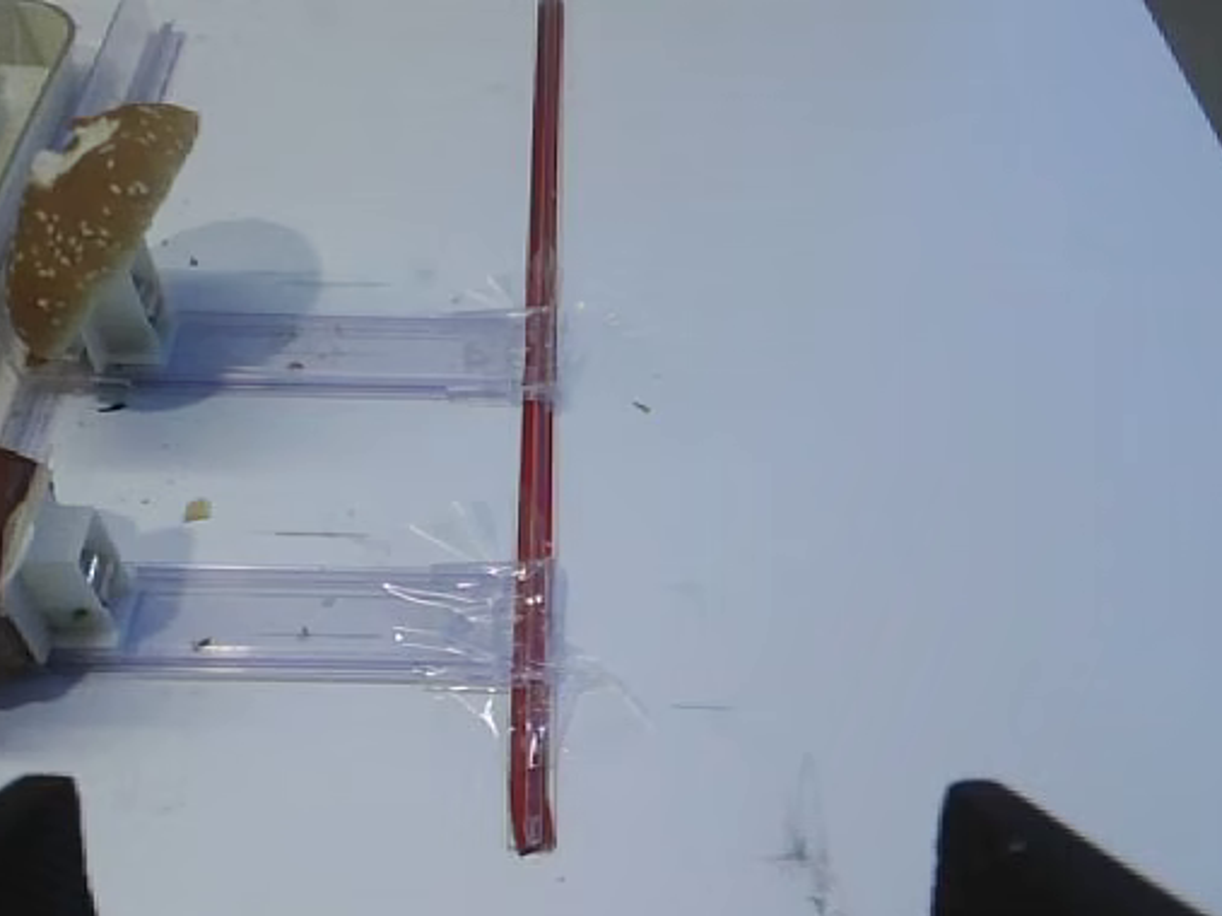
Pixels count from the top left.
Q: Scanning the image right to left, which of the red strip at (536, 495) or the seeded bun at (97, 194) would the arm reach last?
A: the seeded bun
Q: Suppose the picture is spun 180°: on which side of the red strip at (536, 495) does the seeded bun at (97, 194) land, right or left?
A: right
Q: Sorting the red strip at (536, 495) and the seeded bun at (97, 194) by pixel row counted from the top, smallest first, which ends up first in the list: the seeded bun at (97, 194) or the red strip at (536, 495)?
A: the seeded bun
